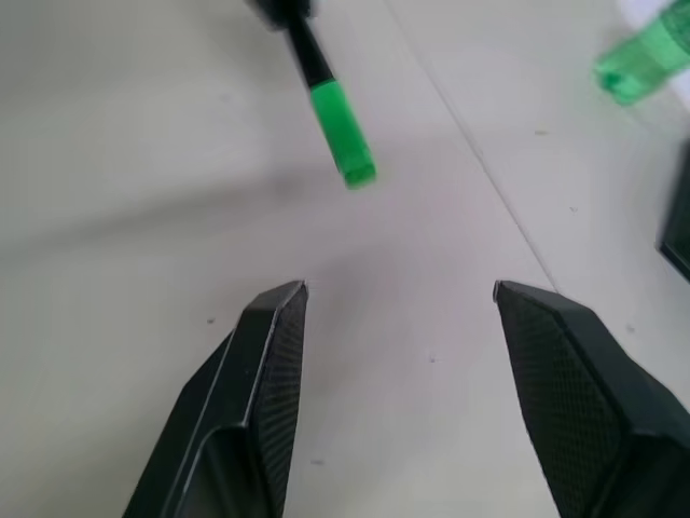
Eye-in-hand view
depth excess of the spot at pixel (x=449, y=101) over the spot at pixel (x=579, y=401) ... 10.1 inches
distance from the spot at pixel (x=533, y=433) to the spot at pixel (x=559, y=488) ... 0.5 inches
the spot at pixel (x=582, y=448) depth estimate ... 2.5 inches
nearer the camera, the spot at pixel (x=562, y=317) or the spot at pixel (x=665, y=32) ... the spot at pixel (x=562, y=317)
